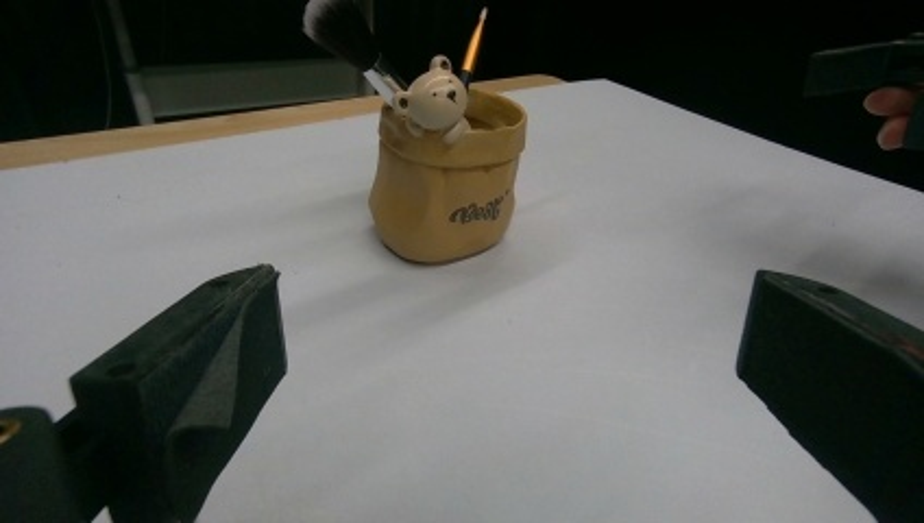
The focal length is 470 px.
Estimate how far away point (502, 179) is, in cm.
25.2
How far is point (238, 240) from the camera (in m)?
0.265
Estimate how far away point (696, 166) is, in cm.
43.0
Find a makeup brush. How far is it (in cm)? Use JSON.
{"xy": [334, 22], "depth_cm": 20.2}
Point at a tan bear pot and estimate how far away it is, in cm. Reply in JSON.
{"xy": [441, 197], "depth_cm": 23.9}
